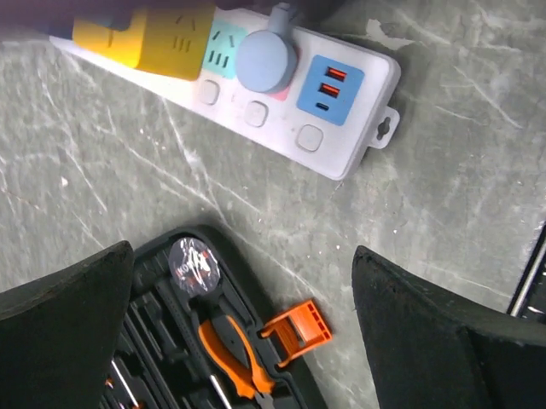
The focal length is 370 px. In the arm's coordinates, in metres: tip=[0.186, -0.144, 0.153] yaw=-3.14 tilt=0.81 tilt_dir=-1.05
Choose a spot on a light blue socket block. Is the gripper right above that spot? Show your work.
Light blue socket block: pixel (334, 115)
Spot straight below the gripper: (340, 195)
Offset right in the picture ≈ 0.004 m
Offset up in the picture ≈ 0.056 m
Picture right, in the arm's axes = (cos(yaw), sin(yaw)) = (cos(-3.14), sin(-3.14)) = (-1.000, -0.002)
Picture up, in the arm's axes = (-sin(yaw), cos(yaw)) = (0.002, -1.000)
Move = offset right * picture right + offset up * picture up = 0.004 * (-1.000, -0.002) + 0.056 * (0.002, -1.000) = (-0.004, -0.056) m
Goal = tip + move = (0.186, -0.144) + (-0.004, -0.056) = (0.182, -0.200) m
Length of the move = sqrt((-0.004)^2 + (-0.056)^2) = 0.056 m
Lined up (within 0.02 m)? 0.056 >= 0.02, so no
